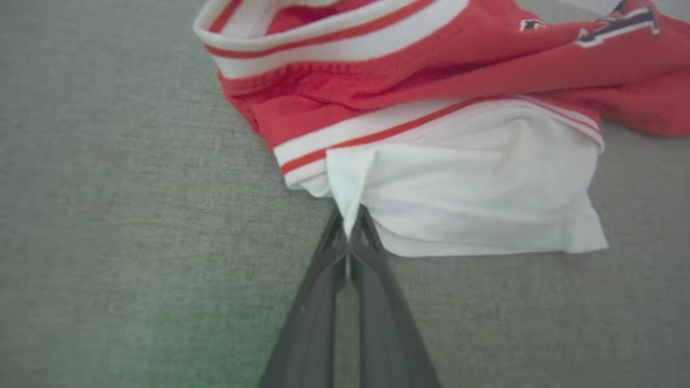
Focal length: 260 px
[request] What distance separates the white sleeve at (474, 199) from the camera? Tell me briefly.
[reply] 10.6 cm from the camera.
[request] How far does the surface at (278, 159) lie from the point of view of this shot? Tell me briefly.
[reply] It's roughly 10.2 cm from the lens.
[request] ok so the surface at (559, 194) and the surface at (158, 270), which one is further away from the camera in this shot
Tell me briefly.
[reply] The surface at (559, 194), it's more distant.
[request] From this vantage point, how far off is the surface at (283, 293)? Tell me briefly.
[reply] The depth is 9.4 cm.
